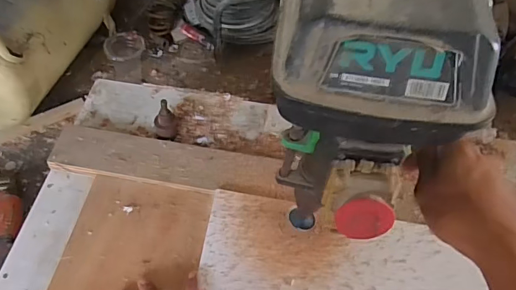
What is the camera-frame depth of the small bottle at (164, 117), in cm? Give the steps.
Edge pixels: (166, 99), (166, 140)
True span parallel to the image plane: about 6.2 cm
Span in the image = 140 - 99 = 41 px
Focal length: about 440 px
Distance from the camera = focal length * true span / span in the image = 440 * 6.2 / 41 = 66.5 cm
